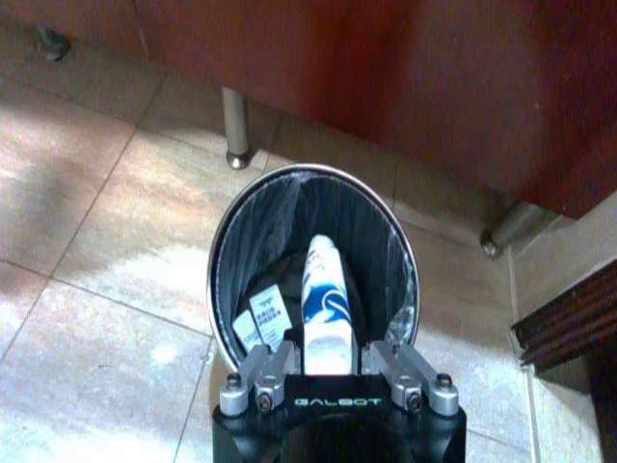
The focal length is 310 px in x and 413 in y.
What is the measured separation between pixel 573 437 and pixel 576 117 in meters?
0.446

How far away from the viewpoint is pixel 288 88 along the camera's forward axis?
0.502 meters

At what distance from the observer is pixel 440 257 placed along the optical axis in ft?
2.297

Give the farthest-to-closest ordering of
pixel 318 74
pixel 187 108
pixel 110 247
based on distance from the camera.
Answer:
1. pixel 187 108
2. pixel 110 247
3. pixel 318 74

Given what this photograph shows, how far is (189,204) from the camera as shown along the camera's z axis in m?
0.669

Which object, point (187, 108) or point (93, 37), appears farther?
point (187, 108)

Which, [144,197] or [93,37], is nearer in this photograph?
[93,37]

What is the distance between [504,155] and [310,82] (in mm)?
314

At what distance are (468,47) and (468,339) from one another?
42.5 centimetres

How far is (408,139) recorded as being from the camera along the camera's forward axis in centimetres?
51.1

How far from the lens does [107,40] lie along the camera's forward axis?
1.741 feet

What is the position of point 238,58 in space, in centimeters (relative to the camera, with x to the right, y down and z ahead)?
(-11.1, -20.8, 48.8)

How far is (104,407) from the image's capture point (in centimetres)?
50.3

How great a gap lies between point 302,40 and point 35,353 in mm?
574

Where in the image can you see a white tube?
[327,305]

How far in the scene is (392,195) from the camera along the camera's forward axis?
75.0 centimetres

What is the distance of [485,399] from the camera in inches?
23.18

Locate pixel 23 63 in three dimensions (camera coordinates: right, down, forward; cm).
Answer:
(-68.6, -31.4, 75.6)
